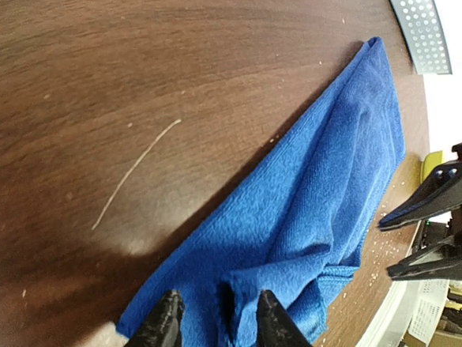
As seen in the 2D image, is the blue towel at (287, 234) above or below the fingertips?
above
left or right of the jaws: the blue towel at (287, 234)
right
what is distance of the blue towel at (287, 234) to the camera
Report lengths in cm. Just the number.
13.6
